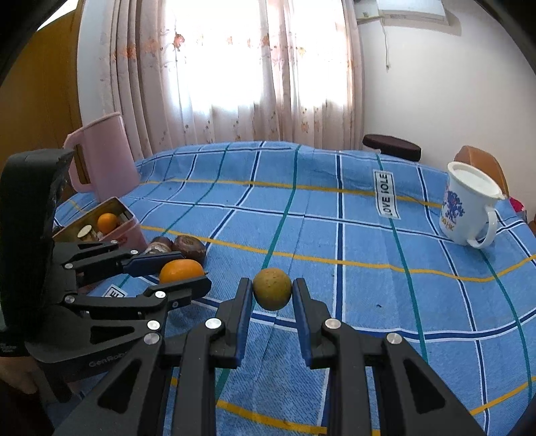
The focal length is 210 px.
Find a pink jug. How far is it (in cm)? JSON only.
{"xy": [104, 154], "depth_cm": 34.9}
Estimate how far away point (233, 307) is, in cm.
8.9
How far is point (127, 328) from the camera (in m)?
0.08
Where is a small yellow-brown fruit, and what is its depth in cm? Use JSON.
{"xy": [272, 293], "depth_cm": 11.2}
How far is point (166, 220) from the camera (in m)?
0.30
